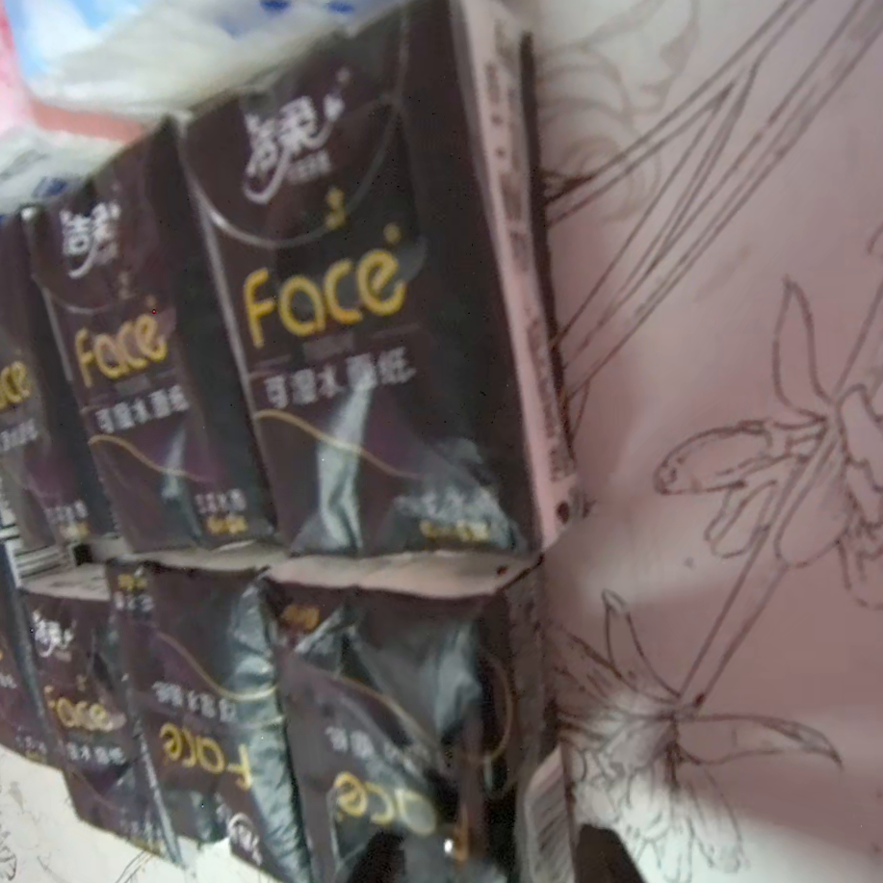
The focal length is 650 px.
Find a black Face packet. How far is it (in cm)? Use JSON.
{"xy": [406, 653], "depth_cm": 9.5}
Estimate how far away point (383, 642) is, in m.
0.097
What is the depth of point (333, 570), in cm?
10.8
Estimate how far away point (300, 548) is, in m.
0.102
